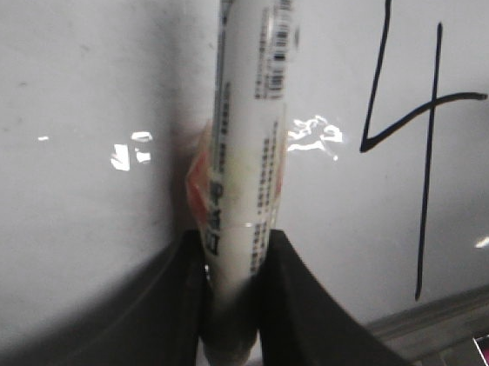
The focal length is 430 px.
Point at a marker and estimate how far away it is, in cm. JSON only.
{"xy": [257, 29], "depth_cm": 8.4}
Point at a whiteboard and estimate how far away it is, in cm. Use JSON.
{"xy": [86, 53], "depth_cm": 10.9}
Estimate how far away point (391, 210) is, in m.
0.167
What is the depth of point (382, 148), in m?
0.161
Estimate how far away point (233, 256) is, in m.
0.100
